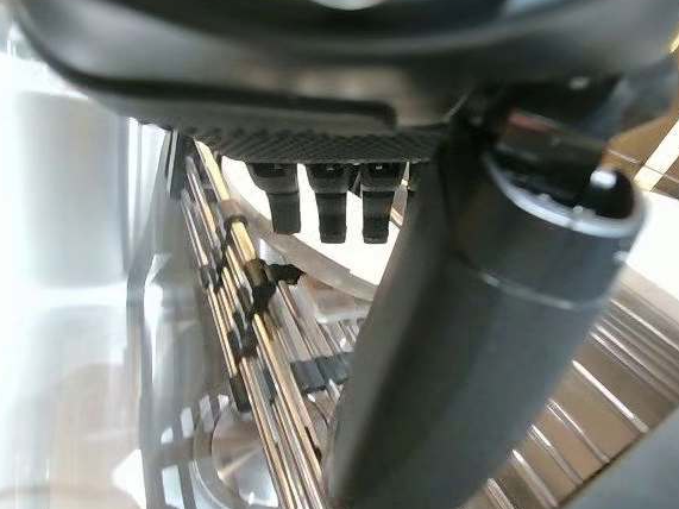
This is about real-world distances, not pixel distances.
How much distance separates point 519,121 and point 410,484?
6.9cm

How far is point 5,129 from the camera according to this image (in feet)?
0.88

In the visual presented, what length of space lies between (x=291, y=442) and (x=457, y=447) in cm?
12.2

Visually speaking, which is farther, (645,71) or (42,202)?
(42,202)

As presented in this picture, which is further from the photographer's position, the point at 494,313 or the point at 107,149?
the point at 107,149

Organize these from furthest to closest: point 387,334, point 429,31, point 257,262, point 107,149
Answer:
point 107,149
point 257,262
point 387,334
point 429,31

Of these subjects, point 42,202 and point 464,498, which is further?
point 42,202

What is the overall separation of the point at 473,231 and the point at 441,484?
0.05 m

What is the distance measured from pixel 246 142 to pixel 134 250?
344 mm

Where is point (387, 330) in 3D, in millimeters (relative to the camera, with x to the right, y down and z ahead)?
(8, 14, 64)

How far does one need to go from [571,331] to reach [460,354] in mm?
17

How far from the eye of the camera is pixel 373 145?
0.224ft

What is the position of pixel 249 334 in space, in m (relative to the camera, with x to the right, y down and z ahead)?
(-0.053, 0.048, 0.216)

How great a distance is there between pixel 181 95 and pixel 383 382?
0.06 m

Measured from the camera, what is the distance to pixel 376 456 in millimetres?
71

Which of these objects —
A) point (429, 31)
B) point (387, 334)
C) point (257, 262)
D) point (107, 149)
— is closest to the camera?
point (429, 31)

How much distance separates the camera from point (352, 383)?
75mm

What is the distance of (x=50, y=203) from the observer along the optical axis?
12.33 inches

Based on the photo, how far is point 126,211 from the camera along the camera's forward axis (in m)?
0.33

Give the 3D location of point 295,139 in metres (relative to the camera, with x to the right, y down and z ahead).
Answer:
(-0.008, -0.021, 0.067)

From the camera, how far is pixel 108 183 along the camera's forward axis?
31.6cm

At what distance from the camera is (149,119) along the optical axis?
0.06 m

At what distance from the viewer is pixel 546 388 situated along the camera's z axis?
5.8 cm
